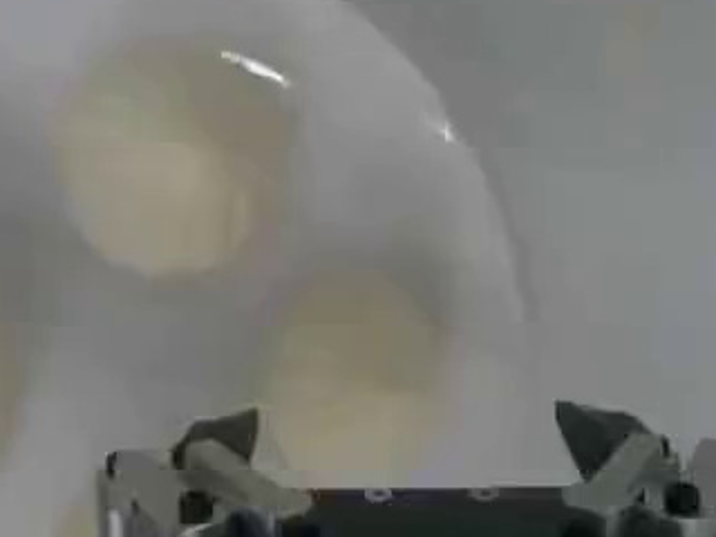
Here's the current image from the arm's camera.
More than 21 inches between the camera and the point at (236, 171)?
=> No
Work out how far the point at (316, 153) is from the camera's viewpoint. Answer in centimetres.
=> About 28.3 centimetres from the camera.
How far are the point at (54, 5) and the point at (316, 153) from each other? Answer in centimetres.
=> My estimate is 10.4 centimetres.
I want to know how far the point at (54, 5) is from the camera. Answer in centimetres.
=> 24.3 centimetres or so.
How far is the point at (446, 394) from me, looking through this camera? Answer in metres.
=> I'd estimate 0.308 metres.
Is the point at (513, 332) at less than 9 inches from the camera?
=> No
